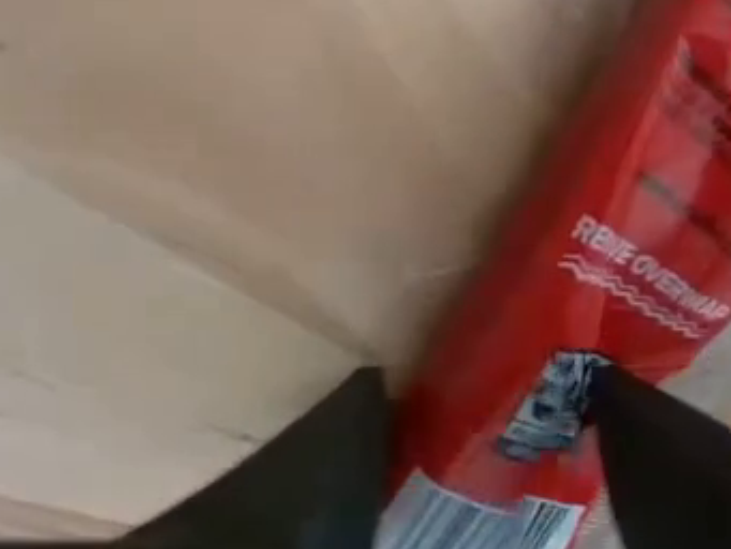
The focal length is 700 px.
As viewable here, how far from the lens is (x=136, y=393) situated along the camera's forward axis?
97mm

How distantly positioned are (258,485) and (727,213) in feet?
0.253

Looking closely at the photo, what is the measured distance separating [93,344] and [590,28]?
0.079 metres

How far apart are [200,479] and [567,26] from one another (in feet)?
0.279

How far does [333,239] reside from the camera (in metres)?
0.096

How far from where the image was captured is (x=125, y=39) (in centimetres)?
7.8

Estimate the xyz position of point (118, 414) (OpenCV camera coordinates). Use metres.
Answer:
(-0.033, 0.019, 0.098)

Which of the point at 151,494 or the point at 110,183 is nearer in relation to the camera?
the point at 110,183

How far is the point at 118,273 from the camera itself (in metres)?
0.089

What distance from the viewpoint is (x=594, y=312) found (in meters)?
0.097

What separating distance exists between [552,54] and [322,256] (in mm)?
42

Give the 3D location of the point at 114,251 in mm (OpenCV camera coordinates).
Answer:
(-30, -3, 88)

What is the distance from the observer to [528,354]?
98mm

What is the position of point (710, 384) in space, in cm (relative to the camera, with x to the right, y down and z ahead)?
(6.2, 2.0, 11.8)

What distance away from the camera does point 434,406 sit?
0.104m

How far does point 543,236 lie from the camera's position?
0.095 metres

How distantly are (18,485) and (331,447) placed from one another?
0.048 m

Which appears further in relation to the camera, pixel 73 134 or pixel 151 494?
pixel 151 494

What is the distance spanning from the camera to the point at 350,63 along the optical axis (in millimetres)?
87
